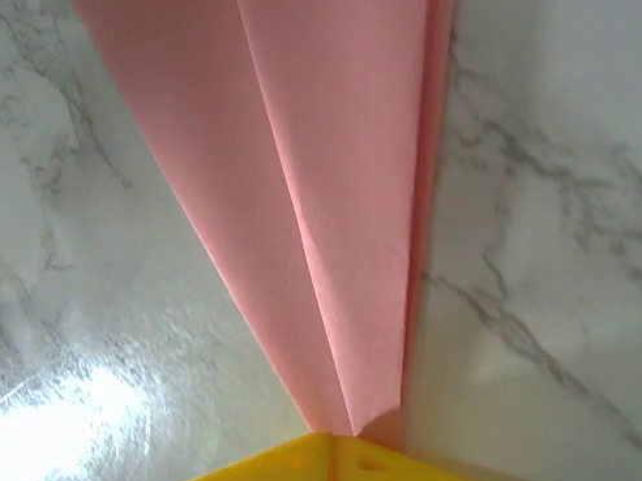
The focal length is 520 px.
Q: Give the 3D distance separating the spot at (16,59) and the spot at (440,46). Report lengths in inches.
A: Around 4.9 in
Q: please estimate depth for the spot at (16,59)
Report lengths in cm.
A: Around 14.2 cm
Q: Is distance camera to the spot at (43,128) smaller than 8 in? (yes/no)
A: Yes
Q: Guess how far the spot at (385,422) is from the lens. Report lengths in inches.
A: Around 3.4 in
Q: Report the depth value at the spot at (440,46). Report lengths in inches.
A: Around 2.8 in
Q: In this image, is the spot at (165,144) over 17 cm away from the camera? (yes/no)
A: No
